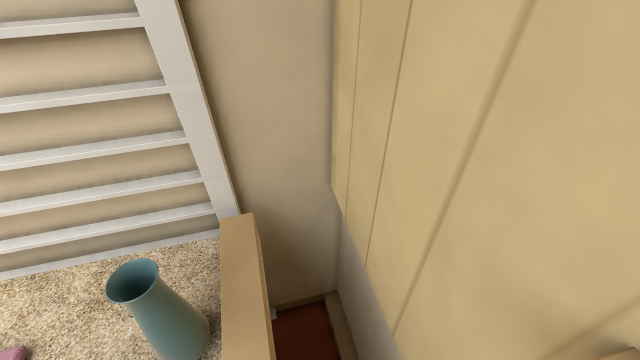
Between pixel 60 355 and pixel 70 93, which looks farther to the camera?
pixel 60 355

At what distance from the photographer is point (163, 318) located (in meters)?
0.576

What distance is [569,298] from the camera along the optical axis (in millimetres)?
246

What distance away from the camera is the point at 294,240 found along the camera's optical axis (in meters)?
1.262

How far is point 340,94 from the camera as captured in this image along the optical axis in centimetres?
77.2

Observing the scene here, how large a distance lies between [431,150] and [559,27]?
0.204m

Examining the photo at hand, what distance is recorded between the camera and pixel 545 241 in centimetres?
25.9

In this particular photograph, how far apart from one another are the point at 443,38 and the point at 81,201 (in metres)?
0.944

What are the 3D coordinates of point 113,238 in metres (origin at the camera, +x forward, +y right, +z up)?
(1.003, -0.686, -0.194)

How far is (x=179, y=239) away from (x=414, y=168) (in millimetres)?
893

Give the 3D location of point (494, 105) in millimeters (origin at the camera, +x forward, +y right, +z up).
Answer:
(287, 166, 71)

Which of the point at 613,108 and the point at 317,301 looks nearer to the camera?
the point at 613,108

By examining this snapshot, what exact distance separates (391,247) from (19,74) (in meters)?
0.853

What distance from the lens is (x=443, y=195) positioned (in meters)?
0.398

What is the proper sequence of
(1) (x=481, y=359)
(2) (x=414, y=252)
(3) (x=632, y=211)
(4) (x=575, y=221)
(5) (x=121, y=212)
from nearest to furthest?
(3) (x=632, y=211)
(4) (x=575, y=221)
(1) (x=481, y=359)
(2) (x=414, y=252)
(5) (x=121, y=212)

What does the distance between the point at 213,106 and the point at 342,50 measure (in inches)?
14.03

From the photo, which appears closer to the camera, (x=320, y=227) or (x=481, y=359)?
(x=481, y=359)

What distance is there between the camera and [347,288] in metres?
1.389

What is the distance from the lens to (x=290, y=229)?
120.6 centimetres

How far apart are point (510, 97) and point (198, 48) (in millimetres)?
648

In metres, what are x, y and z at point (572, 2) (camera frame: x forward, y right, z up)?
(0.205, 0.171, 0.120)

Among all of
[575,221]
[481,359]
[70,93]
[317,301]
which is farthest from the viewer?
[317,301]

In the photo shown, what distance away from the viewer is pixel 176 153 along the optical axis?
2.784 ft
